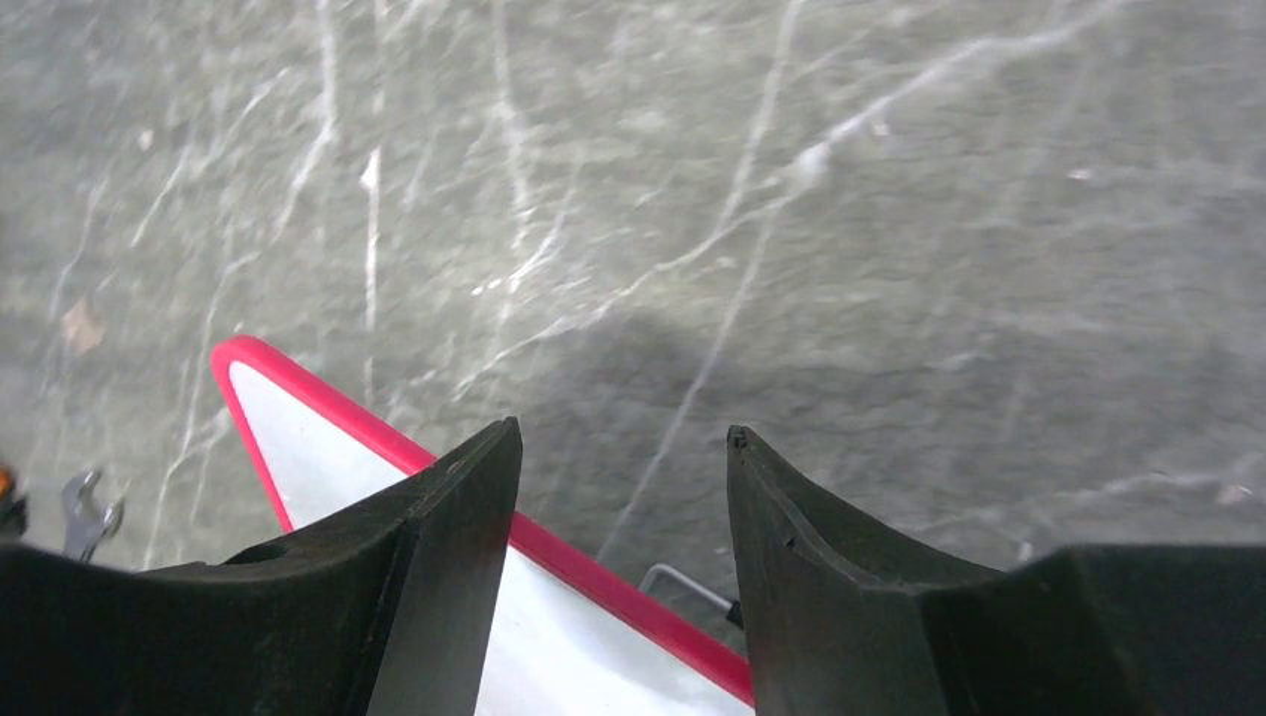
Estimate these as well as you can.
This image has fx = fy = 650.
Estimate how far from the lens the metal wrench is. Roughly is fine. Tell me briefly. 454 mm from the camera.
